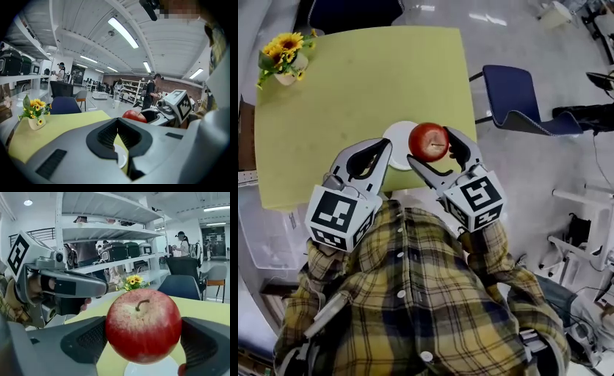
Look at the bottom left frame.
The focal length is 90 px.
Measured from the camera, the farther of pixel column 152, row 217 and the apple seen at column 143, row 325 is pixel column 152, row 217.
